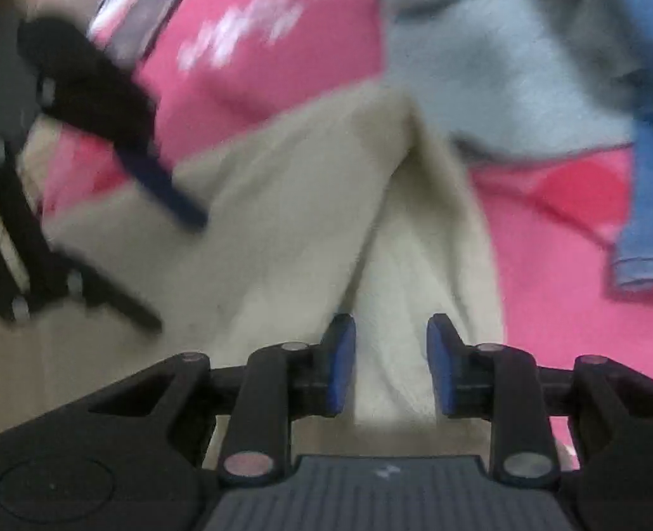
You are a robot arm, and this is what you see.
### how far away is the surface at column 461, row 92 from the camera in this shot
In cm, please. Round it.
That's 25 cm.

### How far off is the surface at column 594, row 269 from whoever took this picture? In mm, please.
190 mm.

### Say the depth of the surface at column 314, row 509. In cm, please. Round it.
That's 5 cm.

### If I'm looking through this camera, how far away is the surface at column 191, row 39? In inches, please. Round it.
Close to 15 in.

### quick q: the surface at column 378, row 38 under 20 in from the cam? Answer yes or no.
yes

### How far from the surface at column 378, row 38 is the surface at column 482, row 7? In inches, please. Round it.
They're about 3 in apart.

